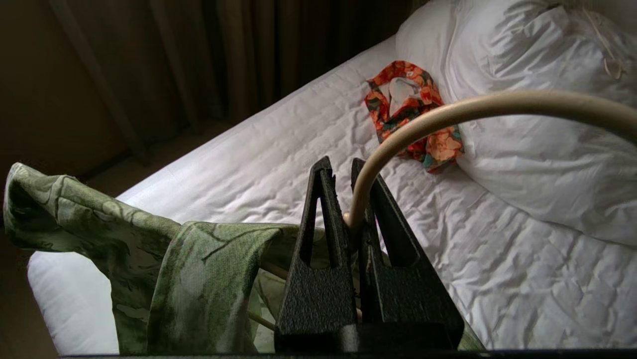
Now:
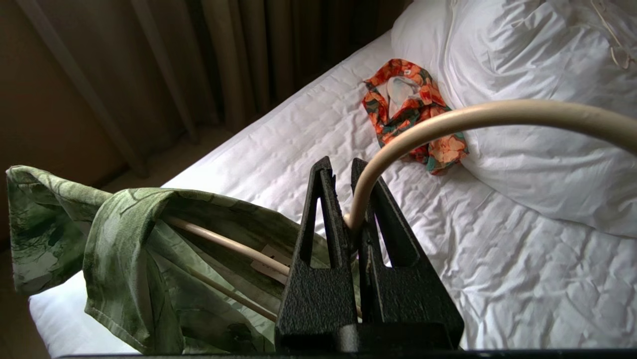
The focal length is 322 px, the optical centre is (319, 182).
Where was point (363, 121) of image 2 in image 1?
[364, 118]
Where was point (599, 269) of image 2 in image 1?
[584, 271]
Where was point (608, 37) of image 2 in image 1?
[602, 49]
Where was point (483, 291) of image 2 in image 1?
[472, 285]
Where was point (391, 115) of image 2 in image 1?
[391, 114]
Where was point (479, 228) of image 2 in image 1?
[471, 225]
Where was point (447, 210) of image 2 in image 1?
[441, 206]
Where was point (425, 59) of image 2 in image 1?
[427, 62]
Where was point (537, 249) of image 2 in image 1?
[526, 248]
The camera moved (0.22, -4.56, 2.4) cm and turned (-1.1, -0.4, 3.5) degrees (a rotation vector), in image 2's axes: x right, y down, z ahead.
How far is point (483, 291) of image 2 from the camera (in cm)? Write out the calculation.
Same point in image 1: (472, 285)
Lens distortion: small
Without the rotation = (472, 285) rotated by (1.1, 0.4, -3.5) degrees = (480, 269)
Shift in y = 269 - 291 = -22 px
Pixels from centre = 269 - 182 = 87 px
Depth = (focal length · move down - pixels from centre · move ahead) / shift = (322 · (-4.56) - 87 · 2.4) / (-22) = (-1468.32 - 208.8) / (-22) = -1677.12 / (-22) = 76.2 cm
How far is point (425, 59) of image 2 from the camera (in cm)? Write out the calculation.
Same point in image 1: (427, 62)
Lens distortion: small
Without the rotation = (427, 62) rotated by (1.1, 0.4, -3.5) degrees = (423, 48)
Shift in y = 48 - 59 = -11 px
Pixels from centre = 48 - 182 = -134 px
Depth = (focal length · move down - pixels from centre · move ahead) / shift = (322 · (-4.56) - (-134) · 2.4) / (-11) = (-1468.32 - (-321.6)) / (-11) = -1146.72 / (-11) = 104.2 cm
